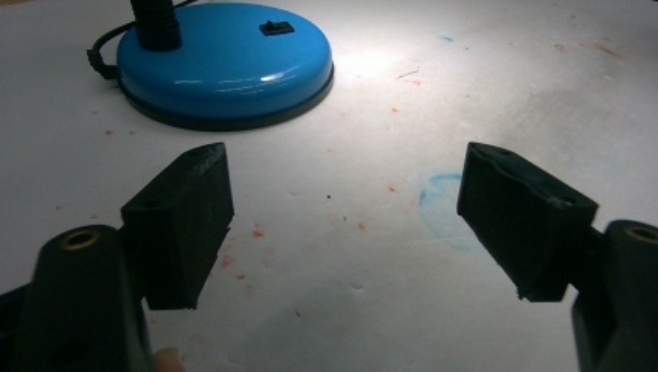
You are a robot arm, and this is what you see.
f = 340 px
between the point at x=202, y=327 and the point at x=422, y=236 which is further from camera point at x=422, y=236
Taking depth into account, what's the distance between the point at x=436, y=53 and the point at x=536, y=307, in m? 0.223
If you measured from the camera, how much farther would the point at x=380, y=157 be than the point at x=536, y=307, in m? 0.056
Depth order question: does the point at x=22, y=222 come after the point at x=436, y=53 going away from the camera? Nope
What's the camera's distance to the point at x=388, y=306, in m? 0.128
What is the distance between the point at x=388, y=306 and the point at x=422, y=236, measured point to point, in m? 0.038
